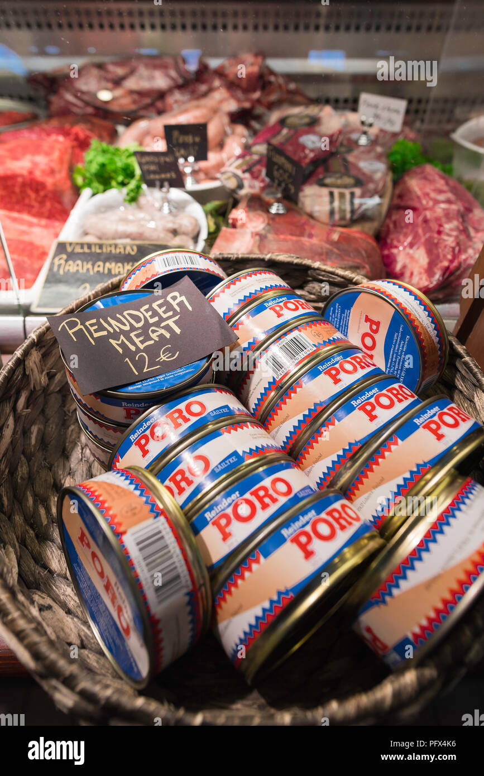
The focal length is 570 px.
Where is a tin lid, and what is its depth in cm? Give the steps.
Pixel: (310, 600)
Edges: (252, 682), (368, 531)
Size in pixels = √((368 - 252)² + (682 - 531)²) = 190 px
Physical size ≈ 9.4 cm
Depth = focal length × physical size / size in pixels = 570 × 9.4 / 190 = 28.2 cm
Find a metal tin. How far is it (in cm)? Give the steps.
Pixel: (133, 569)
Edges: (102, 475), (164, 666)
Size in pixels = √((164 - 102)² + (666 - 475)²) = 201 px
Physical size ≈ 10.2 cm
Depth = focal length × physical size / size in pixels = 570 × 10.2 / 201 = 28.9 cm
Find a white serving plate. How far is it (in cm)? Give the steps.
Pixel: (118, 201)
Edges: (71, 212), (203, 212)
Size in pixels = 203 - 71 = 132 px
Physical size ≈ 16.0 cm
Depth = focal length × physical size / size in pixels = 570 × 16.0 / 132 = 69.1 cm
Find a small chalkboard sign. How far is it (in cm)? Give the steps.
Pixel: (140, 336)
Edges: (63, 353), (223, 319)
Size in pixels = √((223 - 63)² + (353 - 319)²) = 164 px
Physical size ≈ 10.9 cm
Depth = focal length × physical size / size in pixels = 570 × 10.9 / 164 = 37.9 cm
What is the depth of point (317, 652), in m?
0.354
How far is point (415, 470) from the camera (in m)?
0.320
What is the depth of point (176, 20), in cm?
75.1
